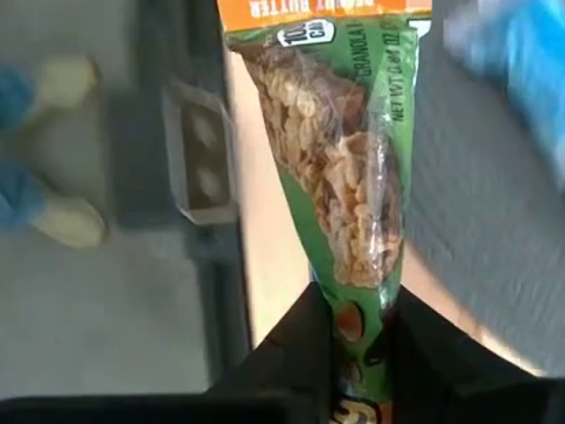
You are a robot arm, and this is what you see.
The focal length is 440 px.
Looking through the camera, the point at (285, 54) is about 8.4 cm away.
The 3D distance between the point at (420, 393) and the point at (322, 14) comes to 7.0 cm.
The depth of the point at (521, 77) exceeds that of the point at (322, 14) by 6.1 cm.
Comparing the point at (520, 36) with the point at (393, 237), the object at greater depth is the point at (520, 36).
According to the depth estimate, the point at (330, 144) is 8.1 cm from the camera.
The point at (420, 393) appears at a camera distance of 6.6 cm.
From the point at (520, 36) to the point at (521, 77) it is 1.3 cm.
